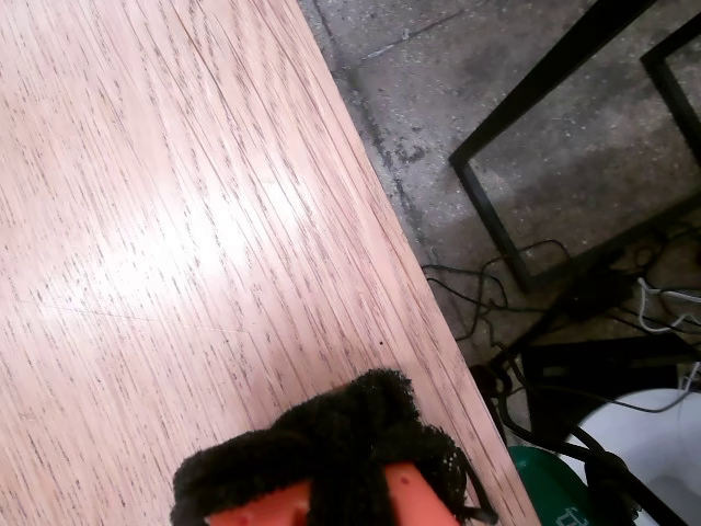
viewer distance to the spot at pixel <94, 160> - 9.8 cm
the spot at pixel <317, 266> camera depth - 9.6 cm
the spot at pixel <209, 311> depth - 9.6 cm
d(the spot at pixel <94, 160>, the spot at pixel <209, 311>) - 5.0 cm
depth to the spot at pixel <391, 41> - 42.7 cm
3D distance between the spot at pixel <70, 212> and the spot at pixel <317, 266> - 6.6 cm
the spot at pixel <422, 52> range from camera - 42.5 cm
